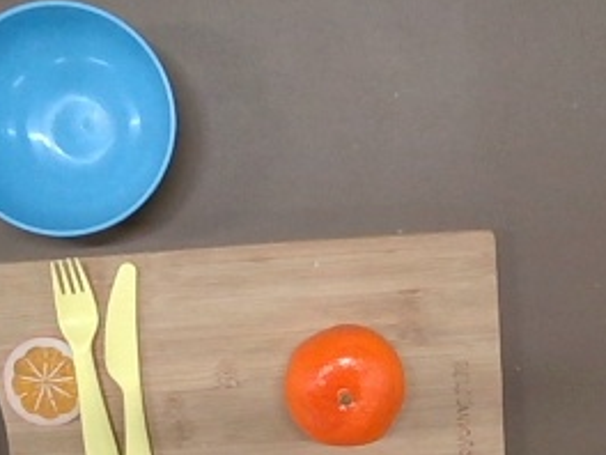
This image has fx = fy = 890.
Give me the range from the camera to the point at (205, 47). In inches, please. Format: JSON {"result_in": 22.9}
Give me the range from the camera to the point at (207, 10). In inches, please. Format: JSON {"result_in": 22.9}
Give me the range from the camera to the point at (10, 70). In inches, please. Format: JSON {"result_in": 21.8}
Give me the range from the camera to the point at (375, 60). In inches, please. Format: JSON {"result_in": 22.8}
